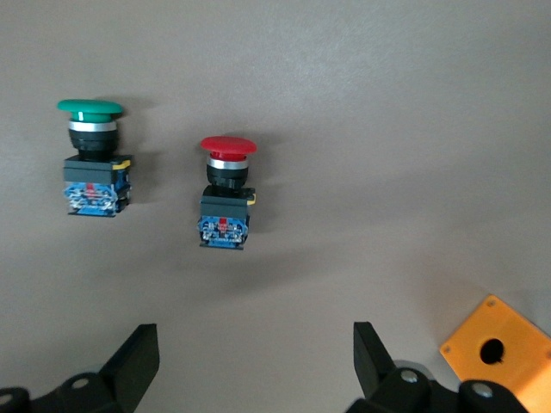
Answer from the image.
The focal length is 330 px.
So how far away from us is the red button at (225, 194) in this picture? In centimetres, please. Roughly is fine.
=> The depth is 24 centimetres.
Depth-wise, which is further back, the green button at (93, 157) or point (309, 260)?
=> Point (309, 260) is the more distant one.
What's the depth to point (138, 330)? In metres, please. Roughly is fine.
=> Somewhere near 0.14 metres.
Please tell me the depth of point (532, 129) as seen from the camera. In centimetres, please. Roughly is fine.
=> Somewhere near 26 centimetres.
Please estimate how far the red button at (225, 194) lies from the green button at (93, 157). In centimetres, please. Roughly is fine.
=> Roughly 9 centimetres in a straight line.
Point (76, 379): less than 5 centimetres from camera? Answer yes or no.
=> No
